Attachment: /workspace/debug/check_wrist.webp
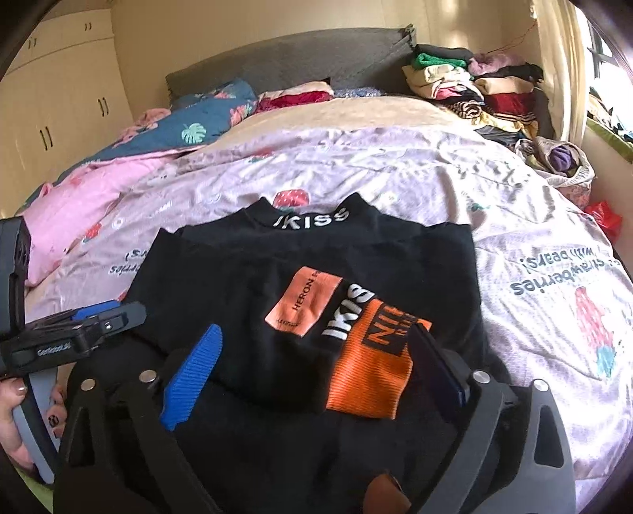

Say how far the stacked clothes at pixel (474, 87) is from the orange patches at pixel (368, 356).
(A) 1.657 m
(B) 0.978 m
A

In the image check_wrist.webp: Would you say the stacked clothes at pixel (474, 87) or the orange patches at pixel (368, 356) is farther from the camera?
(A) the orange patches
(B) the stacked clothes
B

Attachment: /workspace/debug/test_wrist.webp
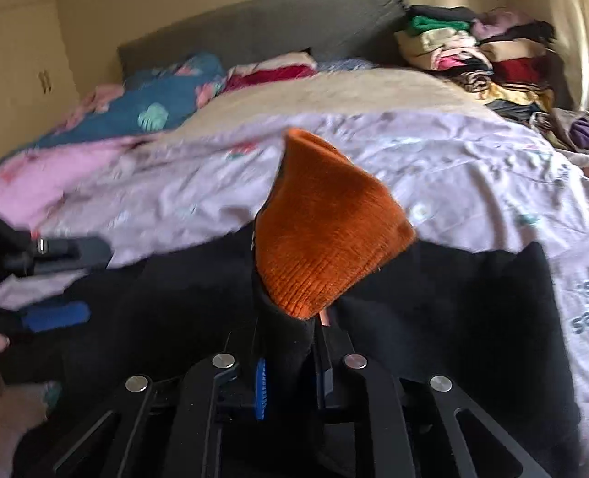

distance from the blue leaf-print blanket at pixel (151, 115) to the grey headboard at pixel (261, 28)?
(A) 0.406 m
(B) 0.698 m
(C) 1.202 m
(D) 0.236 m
C

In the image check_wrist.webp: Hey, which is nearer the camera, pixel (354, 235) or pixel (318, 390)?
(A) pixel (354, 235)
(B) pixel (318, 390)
B

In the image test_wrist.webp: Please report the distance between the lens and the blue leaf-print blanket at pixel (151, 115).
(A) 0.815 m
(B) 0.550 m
A

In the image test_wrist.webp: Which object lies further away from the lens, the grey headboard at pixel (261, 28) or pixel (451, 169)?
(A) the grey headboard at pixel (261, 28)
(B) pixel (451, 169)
A

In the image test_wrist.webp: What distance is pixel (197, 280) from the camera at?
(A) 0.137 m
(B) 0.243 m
B

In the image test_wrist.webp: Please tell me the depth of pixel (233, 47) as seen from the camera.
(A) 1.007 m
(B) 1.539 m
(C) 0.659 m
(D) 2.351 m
B

